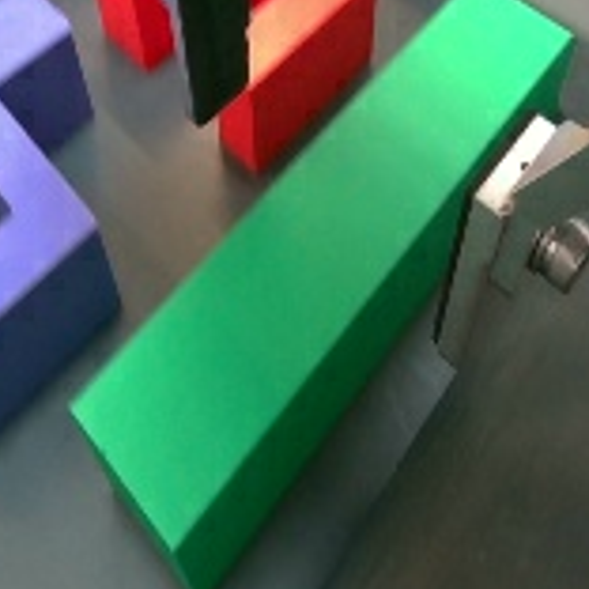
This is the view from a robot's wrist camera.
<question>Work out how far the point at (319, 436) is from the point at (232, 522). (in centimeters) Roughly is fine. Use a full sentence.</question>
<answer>A string stretched from the point at (319, 436) to the point at (232, 522) would measure 3cm.</answer>
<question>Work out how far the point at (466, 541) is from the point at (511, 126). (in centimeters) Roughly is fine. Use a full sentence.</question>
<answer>A string stretched from the point at (466, 541) to the point at (511, 126) would measure 10cm.</answer>
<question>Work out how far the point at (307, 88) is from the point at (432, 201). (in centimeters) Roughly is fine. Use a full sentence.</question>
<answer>A string stretched from the point at (307, 88) to the point at (432, 201) would measure 8cm.</answer>
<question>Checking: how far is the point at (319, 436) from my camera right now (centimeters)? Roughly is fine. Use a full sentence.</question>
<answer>In camera coordinates, the point at (319, 436) has a depth of 16cm.</answer>
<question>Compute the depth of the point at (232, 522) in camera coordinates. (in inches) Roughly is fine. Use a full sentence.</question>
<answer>In this image, the depth of the point at (232, 522) is roughly 6in.</answer>
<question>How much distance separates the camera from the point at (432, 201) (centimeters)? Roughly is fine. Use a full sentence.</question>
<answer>From where the picture was taken, the point at (432, 201) is about 16cm away.</answer>
